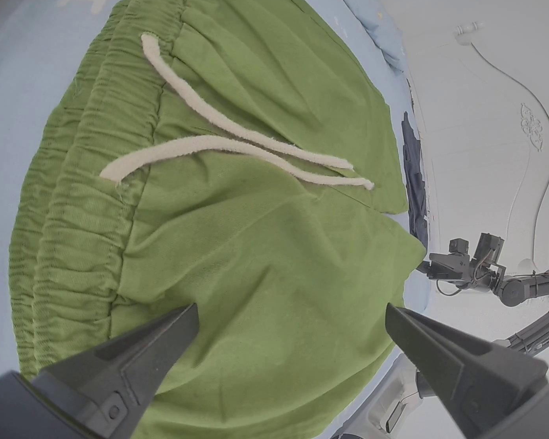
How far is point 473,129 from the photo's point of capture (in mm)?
601

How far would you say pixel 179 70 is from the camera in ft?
0.265

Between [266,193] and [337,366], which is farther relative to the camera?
[337,366]

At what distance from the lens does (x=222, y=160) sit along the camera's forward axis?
0.098 m

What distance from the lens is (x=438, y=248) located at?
2.335 feet

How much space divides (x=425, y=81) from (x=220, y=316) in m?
1.314

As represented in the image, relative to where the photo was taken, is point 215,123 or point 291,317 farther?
point 291,317

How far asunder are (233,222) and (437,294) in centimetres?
97.2

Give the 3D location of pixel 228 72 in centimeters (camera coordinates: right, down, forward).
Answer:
(-2.7, -8.0, 9.5)

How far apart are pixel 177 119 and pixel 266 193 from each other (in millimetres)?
57

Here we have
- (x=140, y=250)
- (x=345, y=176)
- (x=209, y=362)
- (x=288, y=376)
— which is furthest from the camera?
(x=345, y=176)

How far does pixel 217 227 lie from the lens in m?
0.090

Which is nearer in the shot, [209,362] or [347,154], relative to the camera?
[209,362]

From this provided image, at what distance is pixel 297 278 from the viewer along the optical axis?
0.132 m

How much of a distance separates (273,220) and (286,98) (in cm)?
8.3

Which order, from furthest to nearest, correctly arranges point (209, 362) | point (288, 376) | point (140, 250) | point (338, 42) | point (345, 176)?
point (338, 42) > point (345, 176) > point (288, 376) > point (209, 362) > point (140, 250)

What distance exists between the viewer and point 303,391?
0.372 feet

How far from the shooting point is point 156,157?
0.253 feet

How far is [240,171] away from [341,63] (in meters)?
0.255

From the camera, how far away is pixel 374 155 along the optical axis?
274 millimetres

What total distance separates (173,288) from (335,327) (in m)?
0.139

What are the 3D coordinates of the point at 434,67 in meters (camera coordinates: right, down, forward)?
(0.844, -0.813, 0.721)

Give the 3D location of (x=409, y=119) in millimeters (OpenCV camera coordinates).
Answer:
(543, -404, 663)
